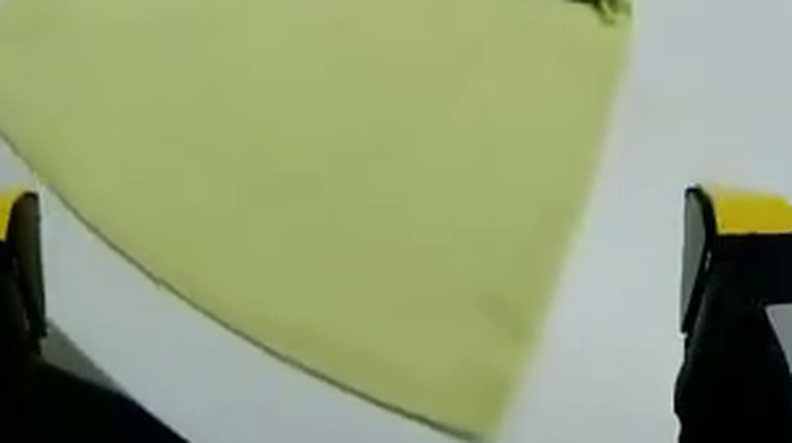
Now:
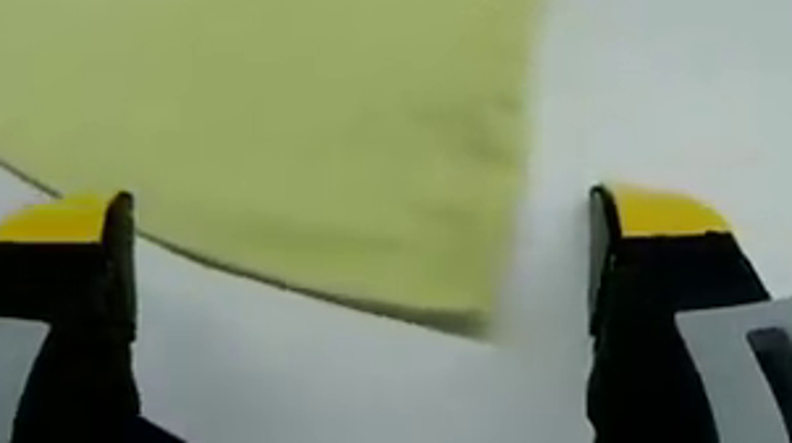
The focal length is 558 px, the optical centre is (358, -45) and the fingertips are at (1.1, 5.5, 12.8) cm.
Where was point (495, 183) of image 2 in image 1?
[515, 353]
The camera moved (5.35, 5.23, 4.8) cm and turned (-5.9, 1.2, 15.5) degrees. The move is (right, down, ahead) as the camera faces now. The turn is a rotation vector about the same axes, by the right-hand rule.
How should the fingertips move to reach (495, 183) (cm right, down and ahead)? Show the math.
Same point in image 1: (515, 353)
Lens distortion: too large to triangulate
Estimated depth ≈ 12.1 cm
Right of the camera ≈ 3.3 cm
Down from the camera ≈ 5.4 cm
From the fingertips = (right, down, depth) − fingertips = (3.3, 5.4, 12.1) − (1.1, 5.5, 12.8) = (2.2, -0.1, -0.7) cm
Is that point where the fingertips would close? maybe
